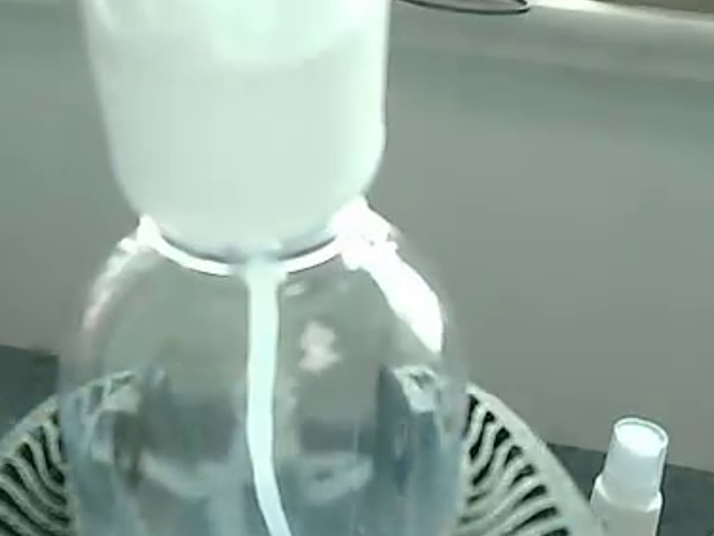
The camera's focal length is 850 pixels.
the point at (629, 495) vs the point at (671, 470) closest: the point at (629, 495)
the point at (487, 286) distance from the point at (456, 63): 13.4 cm
the point at (52, 132) z-depth: 53.0 cm
